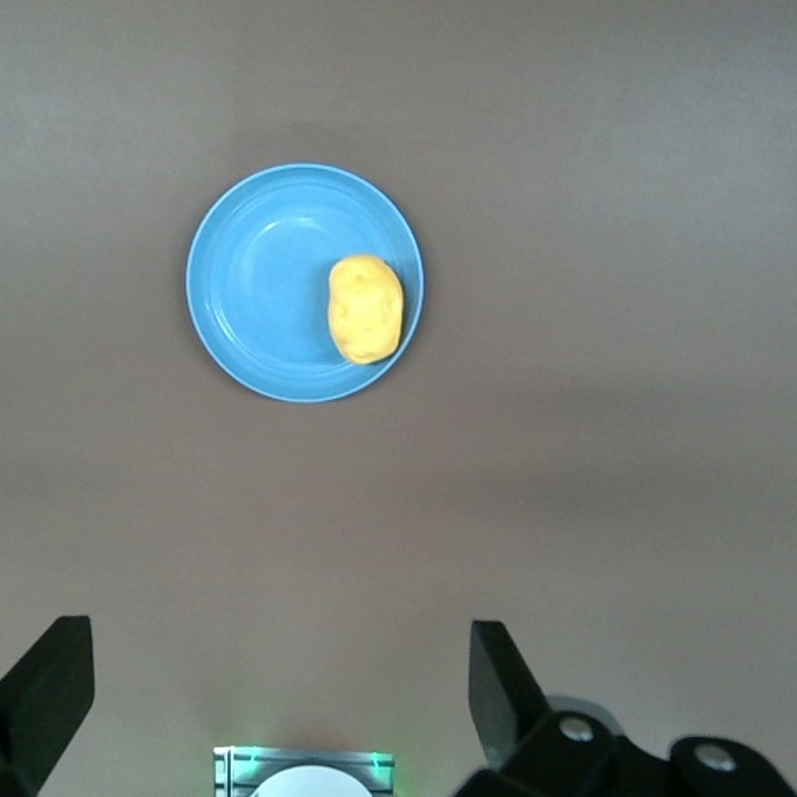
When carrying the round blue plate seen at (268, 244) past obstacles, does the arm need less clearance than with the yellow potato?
no
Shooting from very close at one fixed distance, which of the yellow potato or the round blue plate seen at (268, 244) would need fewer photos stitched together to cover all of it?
the yellow potato
